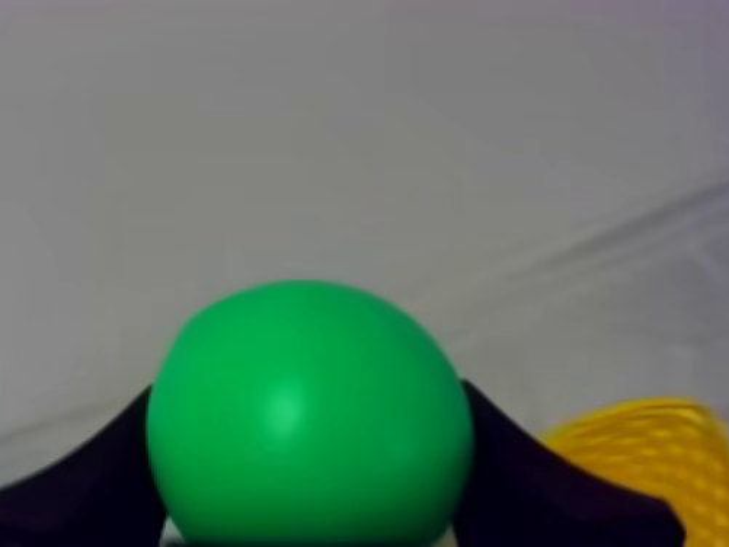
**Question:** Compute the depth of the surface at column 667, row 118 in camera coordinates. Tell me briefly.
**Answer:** 49.3 cm or so.

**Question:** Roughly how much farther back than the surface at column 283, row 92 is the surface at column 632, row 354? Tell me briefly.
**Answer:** 6.6 cm farther.

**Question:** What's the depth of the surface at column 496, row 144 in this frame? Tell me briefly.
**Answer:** 47.2 cm or so.

